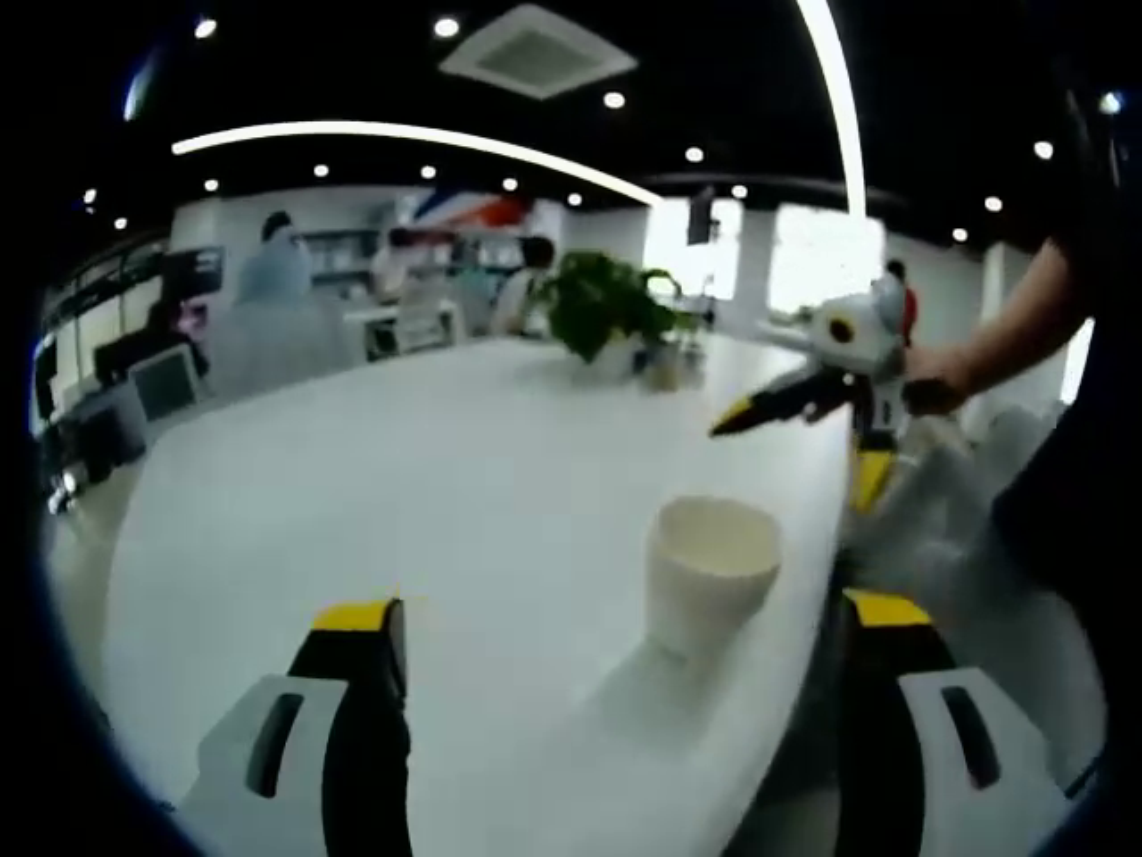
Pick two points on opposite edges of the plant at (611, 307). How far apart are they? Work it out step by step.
True size ≈ 27.1 cm
Edge pixels: (546, 307), (668, 307)
Apparent size = 668 - 546 = 122 px
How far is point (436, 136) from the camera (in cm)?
250.8
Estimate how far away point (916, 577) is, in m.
0.229
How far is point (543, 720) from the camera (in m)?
0.183
